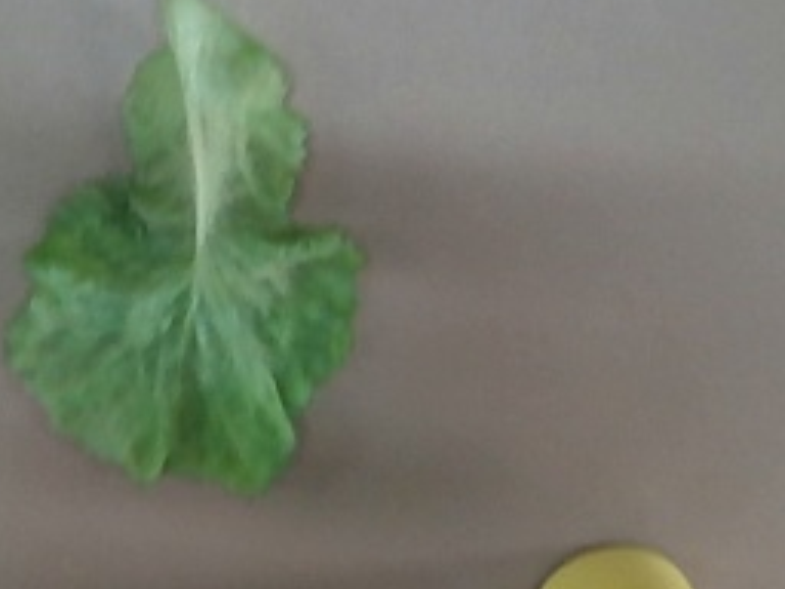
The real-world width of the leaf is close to 10.9 centimetres.
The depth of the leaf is 41.3 centimetres.
